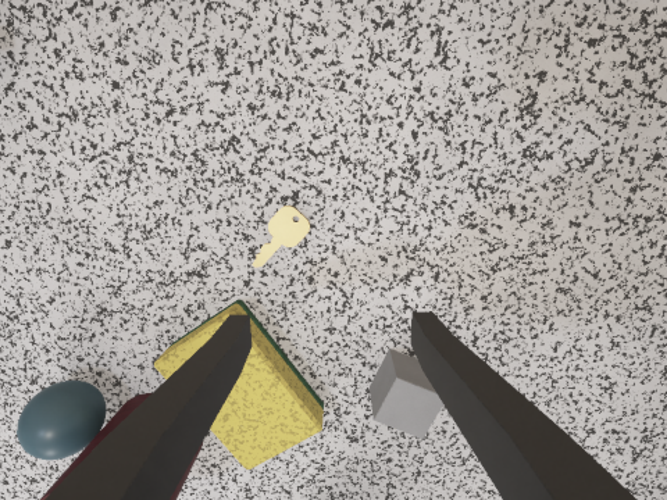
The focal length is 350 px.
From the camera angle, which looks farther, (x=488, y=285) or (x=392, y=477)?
(x=392, y=477)

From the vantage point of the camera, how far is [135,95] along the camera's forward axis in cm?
19.5

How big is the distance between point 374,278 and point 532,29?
0.16 meters

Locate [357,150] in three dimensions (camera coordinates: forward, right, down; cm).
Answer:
(20.0, 1.4, -5.7)

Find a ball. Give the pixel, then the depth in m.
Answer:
(61, 420), 0.206 m

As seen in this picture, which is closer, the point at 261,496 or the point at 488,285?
the point at 488,285

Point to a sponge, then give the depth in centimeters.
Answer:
(259,396), 21.4 centimeters

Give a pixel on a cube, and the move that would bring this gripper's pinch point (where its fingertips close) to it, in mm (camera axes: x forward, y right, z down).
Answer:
(403, 395), offset (45, 42, 48)

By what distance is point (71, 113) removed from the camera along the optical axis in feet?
0.65

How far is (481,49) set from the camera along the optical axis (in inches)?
7.32

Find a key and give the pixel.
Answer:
(284, 232)

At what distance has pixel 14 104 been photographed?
0.648 ft

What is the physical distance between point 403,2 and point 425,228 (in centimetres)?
12.0

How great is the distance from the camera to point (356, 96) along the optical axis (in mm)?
193

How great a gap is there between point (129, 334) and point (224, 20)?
0.20 metres

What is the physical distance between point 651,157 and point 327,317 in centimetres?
20.5

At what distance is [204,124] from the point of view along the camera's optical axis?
0.20 metres

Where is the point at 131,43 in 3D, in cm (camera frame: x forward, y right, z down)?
(18.8, -11.1, -11.3)

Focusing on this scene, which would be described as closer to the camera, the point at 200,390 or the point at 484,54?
the point at 200,390

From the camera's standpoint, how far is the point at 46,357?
9.45 inches

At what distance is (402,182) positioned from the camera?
0.20 m
